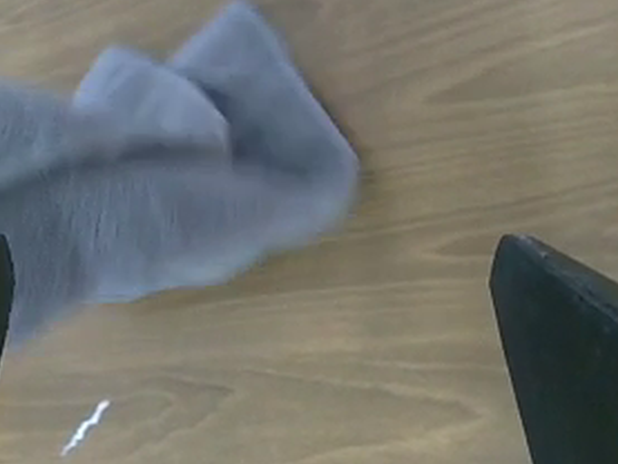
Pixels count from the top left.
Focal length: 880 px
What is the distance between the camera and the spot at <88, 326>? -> 514 mm
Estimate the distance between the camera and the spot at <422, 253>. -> 405 mm
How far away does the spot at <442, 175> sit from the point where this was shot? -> 405 mm
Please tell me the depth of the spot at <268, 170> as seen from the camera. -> 426 mm
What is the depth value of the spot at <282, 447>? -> 428 mm
